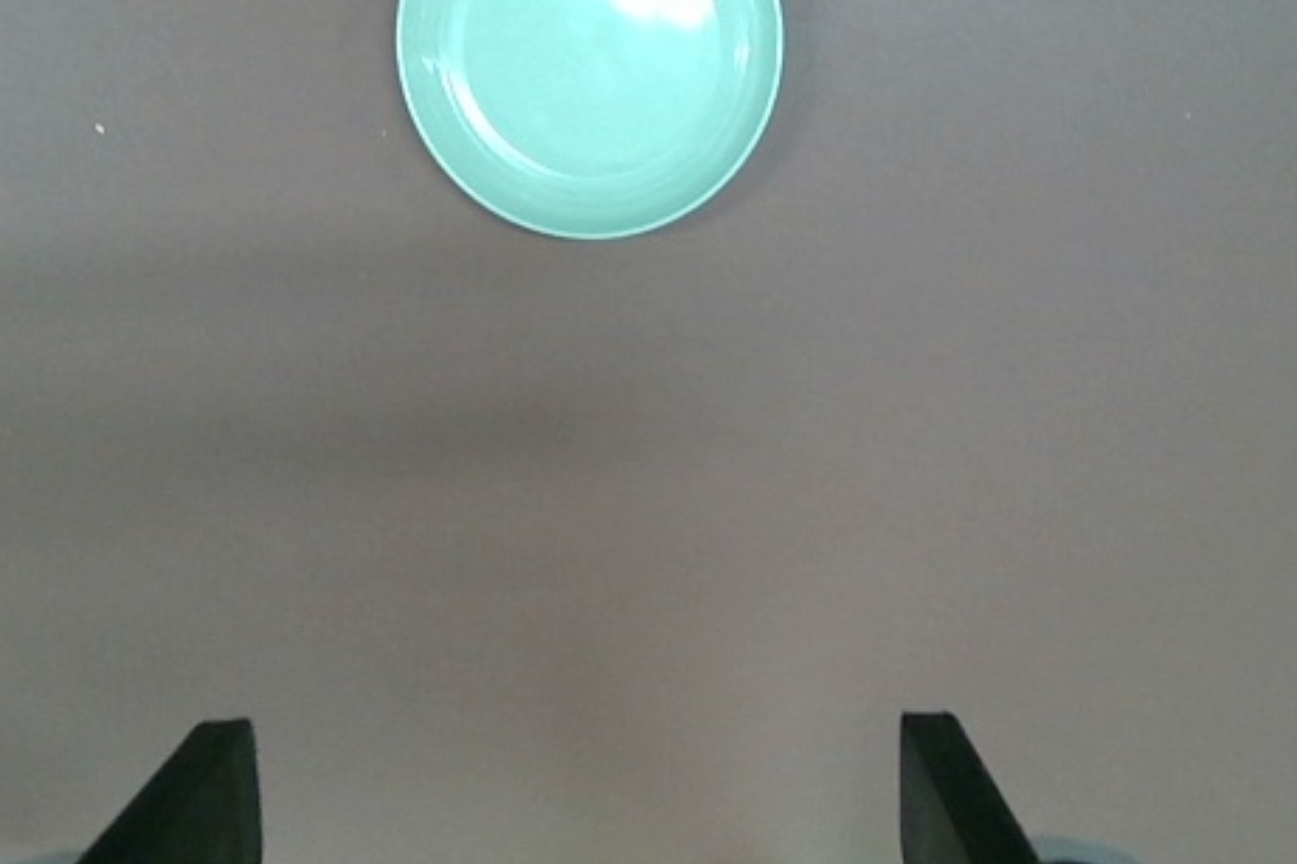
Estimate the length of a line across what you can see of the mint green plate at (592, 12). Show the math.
Actual size ≈ 19.7 cm
Edge pixels: (398, 39), (780, 39)
Apparent size = 780 - 398 = 382 px
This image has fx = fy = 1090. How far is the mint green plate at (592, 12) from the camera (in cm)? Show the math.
Distance from the camera = focal length · actual size / apparent size = 1090 · 19.7 / 382 = 56.2 cm
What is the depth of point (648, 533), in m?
0.64
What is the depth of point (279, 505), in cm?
64.6
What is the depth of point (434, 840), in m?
0.70
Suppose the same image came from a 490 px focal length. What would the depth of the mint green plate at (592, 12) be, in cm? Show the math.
Distance from the camera = focal length · actual size / apparent size = 490 · 19.7 / 382 = 25.3 cm
